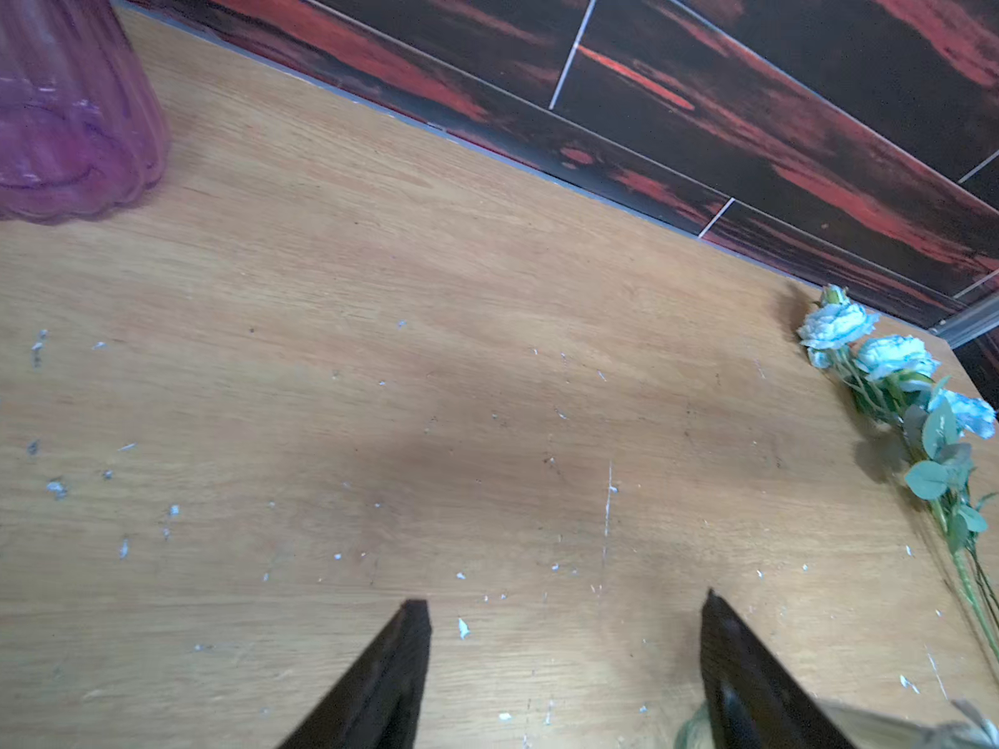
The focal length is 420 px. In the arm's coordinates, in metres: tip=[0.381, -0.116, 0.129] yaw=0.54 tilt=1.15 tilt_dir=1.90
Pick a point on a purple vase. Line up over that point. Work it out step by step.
Purple vase: pixel (56, 138)
Where the gripper would land: (438, 661)
Error right in the image ≈ -0.205 m
Error up in the image ≈ 0.172 m
Image right, in the arm's axes = (cos(yaw), sin(yaw)) = (cos(0.54), sin(0.54)) = (0.858, 0.514)
Image up, in the arm's axes = (-sin(yaw), cos(yaw)) = (-0.514, 0.858)
Move = error right * image right + error up * image up = -0.205 * (0.858, 0.514) + 0.172 * (-0.514, 0.858) = (-0.264, 0.042) m
New position = tip + move = (0.381, -0.116) + (-0.264, 0.042) = (0.117, -0.074) m
Distance to move = sqrt((-0.264)^2 + 0.042^2) = 0.267 m
Already lined up (within 0.02 m)? 0.267 >= 0.02, so no
